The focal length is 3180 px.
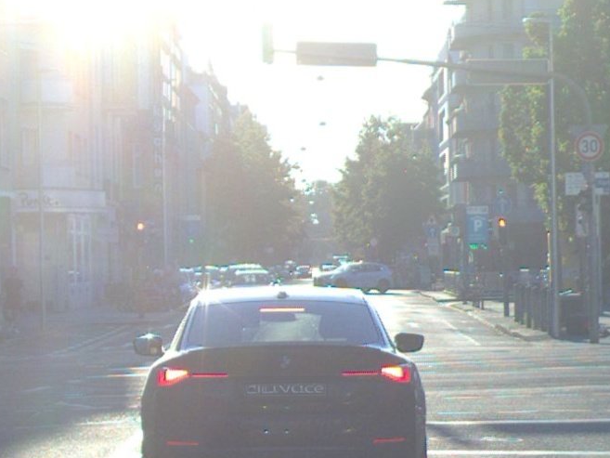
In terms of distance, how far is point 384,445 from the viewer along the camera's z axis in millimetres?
19821

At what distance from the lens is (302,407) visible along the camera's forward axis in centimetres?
1989

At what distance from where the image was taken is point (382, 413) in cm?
1989

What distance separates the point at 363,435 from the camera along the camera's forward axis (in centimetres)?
1985

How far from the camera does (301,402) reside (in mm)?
19896

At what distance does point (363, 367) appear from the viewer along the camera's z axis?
2001cm

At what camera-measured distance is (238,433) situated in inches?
781
